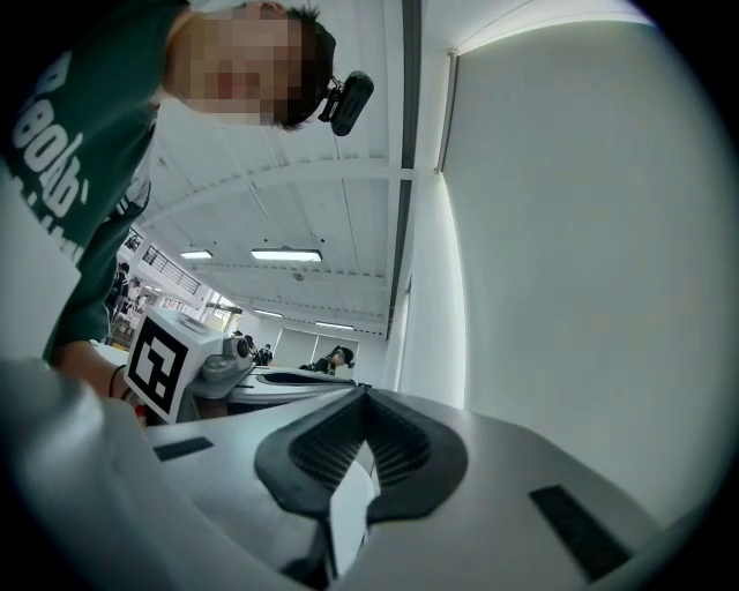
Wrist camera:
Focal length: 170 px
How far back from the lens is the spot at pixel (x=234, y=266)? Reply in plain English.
I'd say 3.28 m.

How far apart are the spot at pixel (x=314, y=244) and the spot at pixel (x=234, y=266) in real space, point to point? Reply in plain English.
2.36 m or so.

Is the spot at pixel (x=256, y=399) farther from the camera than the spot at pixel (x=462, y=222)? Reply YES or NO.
NO

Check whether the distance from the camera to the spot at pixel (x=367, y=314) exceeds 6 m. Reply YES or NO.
NO

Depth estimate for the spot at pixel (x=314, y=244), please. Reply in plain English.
The camera is 2.43 m from the spot at pixel (x=314, y=244).

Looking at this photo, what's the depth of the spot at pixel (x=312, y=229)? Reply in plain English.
It's 2.17 m away.

